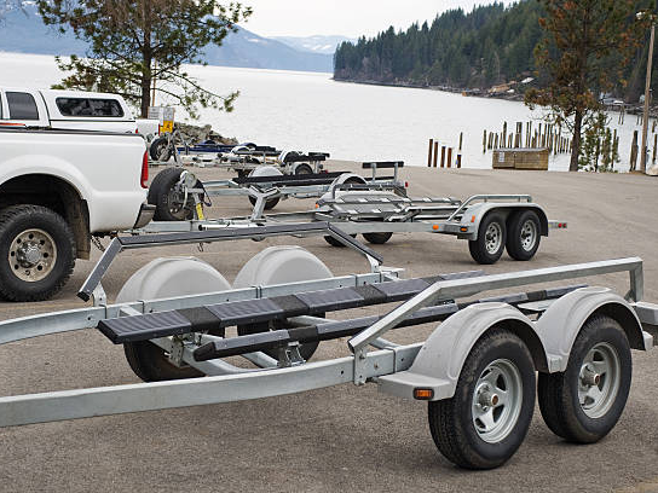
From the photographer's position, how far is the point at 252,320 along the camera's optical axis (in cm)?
536

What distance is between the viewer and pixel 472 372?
15.5ft

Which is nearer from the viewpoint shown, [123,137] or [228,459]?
[228,459]

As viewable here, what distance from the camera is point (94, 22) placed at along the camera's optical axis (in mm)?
29236

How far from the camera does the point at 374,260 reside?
22.9ft

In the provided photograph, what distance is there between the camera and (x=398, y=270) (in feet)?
23.5

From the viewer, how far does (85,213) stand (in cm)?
951

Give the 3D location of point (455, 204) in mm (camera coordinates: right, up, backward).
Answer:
(1768, 584, -13399)

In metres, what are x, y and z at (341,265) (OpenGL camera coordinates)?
(0.16, -0.24, -12.06)

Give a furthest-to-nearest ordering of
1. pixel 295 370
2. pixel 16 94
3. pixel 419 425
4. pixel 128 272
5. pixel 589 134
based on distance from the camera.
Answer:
1. pixel 589 134
2. pixel 16 94
3. pixel 128 272
4. pixel 419 425
5. pixel 295 370

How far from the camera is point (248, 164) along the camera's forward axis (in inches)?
817

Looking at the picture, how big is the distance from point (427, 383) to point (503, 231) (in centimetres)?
834

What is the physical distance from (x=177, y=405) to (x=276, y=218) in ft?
29.3

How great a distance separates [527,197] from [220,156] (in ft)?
32.3

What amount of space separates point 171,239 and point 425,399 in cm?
225

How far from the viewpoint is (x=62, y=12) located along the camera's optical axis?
94.0 ft

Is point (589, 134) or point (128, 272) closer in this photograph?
point (128, 272)

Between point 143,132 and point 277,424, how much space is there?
63.2 ft

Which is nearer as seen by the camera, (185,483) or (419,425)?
(185,483)

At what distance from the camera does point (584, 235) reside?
16.2m

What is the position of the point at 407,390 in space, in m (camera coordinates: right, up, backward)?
(0.37, -0.69, -4.58)

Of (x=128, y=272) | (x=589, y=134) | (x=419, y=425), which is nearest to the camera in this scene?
(x=419, y=425)

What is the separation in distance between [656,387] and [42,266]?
564 cm
